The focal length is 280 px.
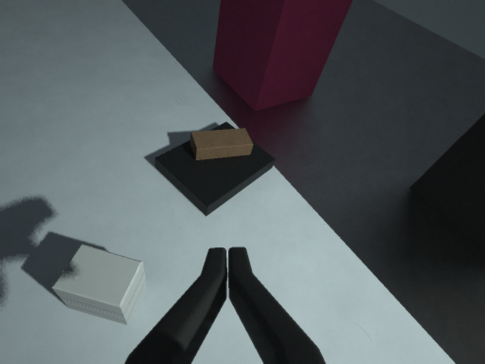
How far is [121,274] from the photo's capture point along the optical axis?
23.1 cm

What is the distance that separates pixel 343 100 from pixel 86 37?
189.9 cm

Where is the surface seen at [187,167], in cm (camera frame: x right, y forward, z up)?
(-7.1, 36.4, 1.9)

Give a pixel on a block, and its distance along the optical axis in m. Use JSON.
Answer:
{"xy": [102, 283], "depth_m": 0.224}

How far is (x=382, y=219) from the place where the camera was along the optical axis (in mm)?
1409

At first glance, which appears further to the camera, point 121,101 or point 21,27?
point 21,27

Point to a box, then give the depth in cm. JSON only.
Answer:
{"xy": [220, 143], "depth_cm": 37.4}

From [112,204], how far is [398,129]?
2.107m

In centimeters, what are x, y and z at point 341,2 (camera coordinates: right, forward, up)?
(54.0, 154.7, 97.9)

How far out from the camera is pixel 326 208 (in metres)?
1.382

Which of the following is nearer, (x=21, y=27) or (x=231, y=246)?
(x=231, y=246)

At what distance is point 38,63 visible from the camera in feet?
1.566

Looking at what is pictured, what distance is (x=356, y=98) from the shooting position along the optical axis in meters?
2.162

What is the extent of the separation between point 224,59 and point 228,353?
6.141 feet

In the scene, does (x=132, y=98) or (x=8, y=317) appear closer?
(x=8, y=317)

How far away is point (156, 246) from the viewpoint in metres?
0.309

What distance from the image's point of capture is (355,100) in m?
2.131

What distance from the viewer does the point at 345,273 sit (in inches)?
13.10

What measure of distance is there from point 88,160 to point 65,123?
0.082 meters
